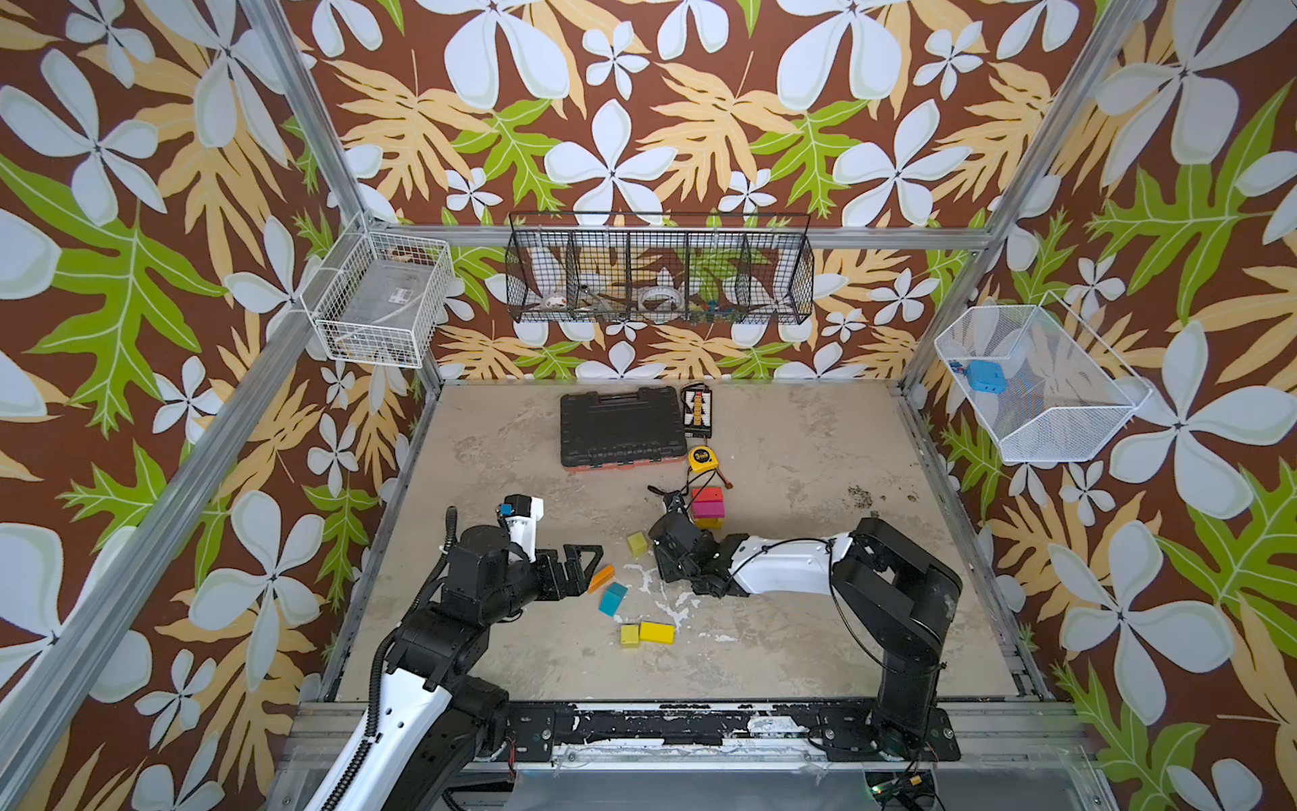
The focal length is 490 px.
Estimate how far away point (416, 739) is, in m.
0.490
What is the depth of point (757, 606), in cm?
88.8
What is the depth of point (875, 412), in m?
1.175
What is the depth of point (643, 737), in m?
0.766
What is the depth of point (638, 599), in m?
0.891
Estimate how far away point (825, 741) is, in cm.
74.9
